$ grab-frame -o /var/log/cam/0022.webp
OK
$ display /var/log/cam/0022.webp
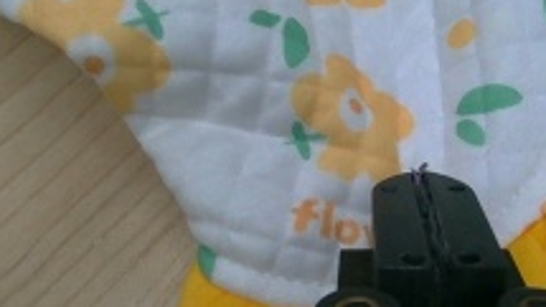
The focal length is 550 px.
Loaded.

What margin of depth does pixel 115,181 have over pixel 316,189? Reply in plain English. Pixel 115,181 is farther by 31mm.
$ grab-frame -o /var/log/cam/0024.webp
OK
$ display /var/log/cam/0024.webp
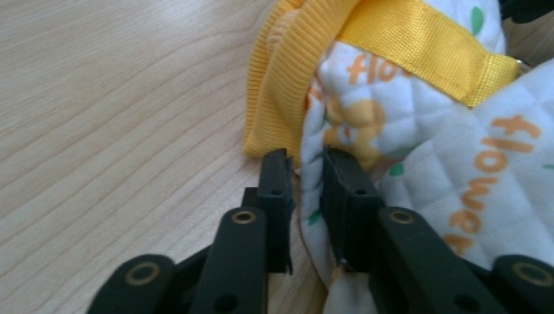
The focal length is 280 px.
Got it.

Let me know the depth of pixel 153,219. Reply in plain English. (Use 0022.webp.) That's 125mm.
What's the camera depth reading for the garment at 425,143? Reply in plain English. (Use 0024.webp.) Its depth is about 74mm.
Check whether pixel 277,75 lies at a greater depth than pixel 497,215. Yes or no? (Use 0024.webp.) Yes
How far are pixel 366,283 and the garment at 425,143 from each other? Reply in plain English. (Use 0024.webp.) Around 41mm, point to point.
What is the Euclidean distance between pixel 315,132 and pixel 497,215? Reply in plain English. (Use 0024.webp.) Just about 49mm.
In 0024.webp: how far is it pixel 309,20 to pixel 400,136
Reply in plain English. Somewhere around 39mm.
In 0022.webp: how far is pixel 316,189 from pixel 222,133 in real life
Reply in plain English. My estimate is 20mm.
